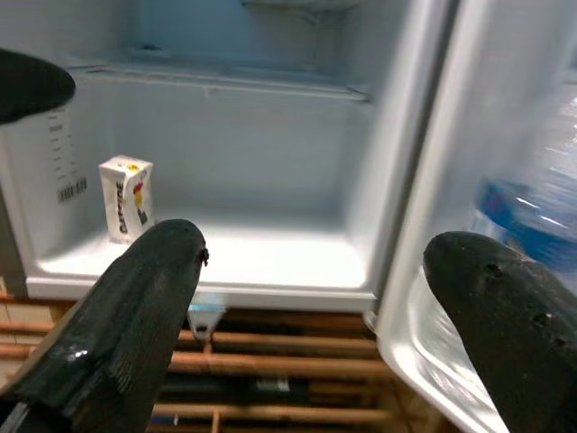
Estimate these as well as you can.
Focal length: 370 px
- Find the real distance, not the image one, between the small white drink carton @ (125, 199) and the surface at (400, 188).
- Around 29.2 cm
- How far is the surface at (394, 59) from the surface at (456, 72)?
- Around 14.9 cm
- Is the small white drink carton @ (125, 199) further back in the scene than the surface at (402, 288)?
- Yes
